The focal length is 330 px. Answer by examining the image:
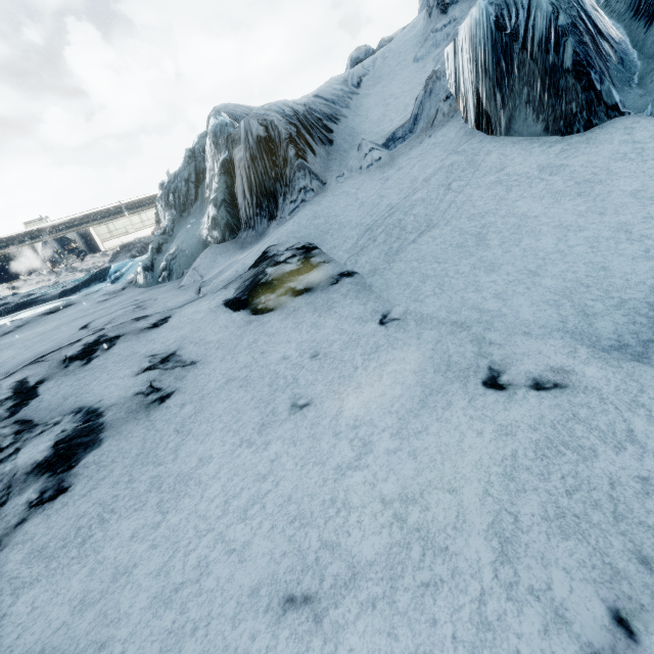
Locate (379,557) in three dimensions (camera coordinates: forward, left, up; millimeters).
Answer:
(1311, -211, -924)

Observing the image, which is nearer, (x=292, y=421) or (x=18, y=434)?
(x=292, y=421)

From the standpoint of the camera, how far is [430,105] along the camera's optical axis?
616 centimetres

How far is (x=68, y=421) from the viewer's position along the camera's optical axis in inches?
108

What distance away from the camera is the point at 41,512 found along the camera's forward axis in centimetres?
200

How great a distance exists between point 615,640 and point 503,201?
350cm

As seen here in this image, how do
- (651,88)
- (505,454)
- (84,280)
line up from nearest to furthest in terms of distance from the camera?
(505,454) → (651,88) → (84,280)

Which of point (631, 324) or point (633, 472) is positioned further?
point (631, 324)

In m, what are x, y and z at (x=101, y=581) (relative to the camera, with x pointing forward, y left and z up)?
(1.54, 1.06, -1.20)

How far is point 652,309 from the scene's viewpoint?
187cm

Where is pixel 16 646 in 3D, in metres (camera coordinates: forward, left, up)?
(1.36, 1.29, -1.33)

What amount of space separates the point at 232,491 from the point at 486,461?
1.35 m

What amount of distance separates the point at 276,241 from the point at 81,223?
45882mm

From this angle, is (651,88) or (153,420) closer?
(153,420)

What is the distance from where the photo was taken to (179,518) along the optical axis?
1.77 metres

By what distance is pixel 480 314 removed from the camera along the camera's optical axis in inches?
98.7

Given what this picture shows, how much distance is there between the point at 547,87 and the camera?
364 cm

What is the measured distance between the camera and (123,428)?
2.59m

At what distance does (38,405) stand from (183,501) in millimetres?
2328

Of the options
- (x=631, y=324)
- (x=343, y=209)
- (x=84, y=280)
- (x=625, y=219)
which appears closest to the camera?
(x=631, y=324)

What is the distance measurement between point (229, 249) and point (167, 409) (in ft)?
22.9

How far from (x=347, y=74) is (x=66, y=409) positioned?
1311 cm

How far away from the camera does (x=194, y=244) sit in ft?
33.1
